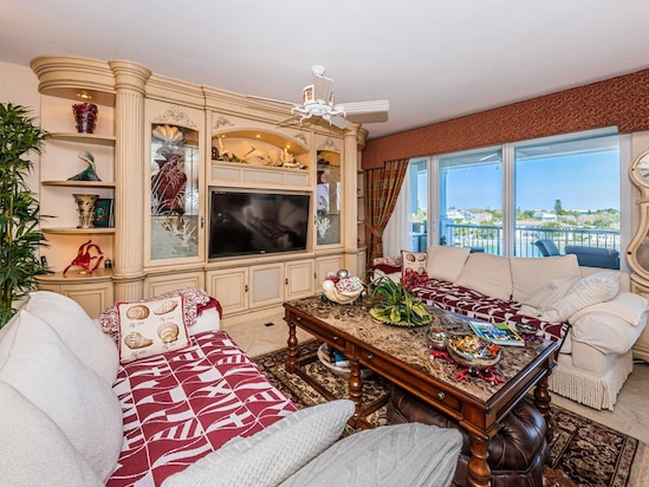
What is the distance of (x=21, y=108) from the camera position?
9.30 feet

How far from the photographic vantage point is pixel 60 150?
125 inches

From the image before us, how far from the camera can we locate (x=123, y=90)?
9.72 feet

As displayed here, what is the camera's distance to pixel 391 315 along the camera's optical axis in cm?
204

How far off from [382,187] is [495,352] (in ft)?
13.1

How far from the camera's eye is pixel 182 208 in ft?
11.4

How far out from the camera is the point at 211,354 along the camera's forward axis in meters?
1.90

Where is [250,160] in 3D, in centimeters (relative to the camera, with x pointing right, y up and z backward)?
(-97, 110, -424)

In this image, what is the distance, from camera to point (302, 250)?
14.6 ft

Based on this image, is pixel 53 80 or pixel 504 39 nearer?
pixel 504 39

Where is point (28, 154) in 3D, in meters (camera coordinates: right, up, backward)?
(-2.66, 0.81, -3.01)

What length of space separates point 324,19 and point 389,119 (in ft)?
7.47

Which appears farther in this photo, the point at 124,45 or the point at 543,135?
the point at 543,135

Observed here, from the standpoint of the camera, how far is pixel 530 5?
1933 millimetres

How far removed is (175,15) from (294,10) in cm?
81

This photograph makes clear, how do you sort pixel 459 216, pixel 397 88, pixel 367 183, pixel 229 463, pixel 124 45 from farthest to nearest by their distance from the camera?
1. pixel 367 183
2. pixel 459 216
3. pixel 397 88
4. pixel 124 45
5. pixel 229 463

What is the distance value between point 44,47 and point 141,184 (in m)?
1.22

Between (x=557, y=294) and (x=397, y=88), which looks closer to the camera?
(x=557, y=294)

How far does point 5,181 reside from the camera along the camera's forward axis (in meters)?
2.51

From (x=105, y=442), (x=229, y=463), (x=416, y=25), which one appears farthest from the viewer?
(x=416, y=25)

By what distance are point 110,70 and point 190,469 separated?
3448 millimetres

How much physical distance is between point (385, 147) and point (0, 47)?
4263 mm

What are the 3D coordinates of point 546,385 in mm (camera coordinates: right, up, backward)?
(1282, -819, -1741)
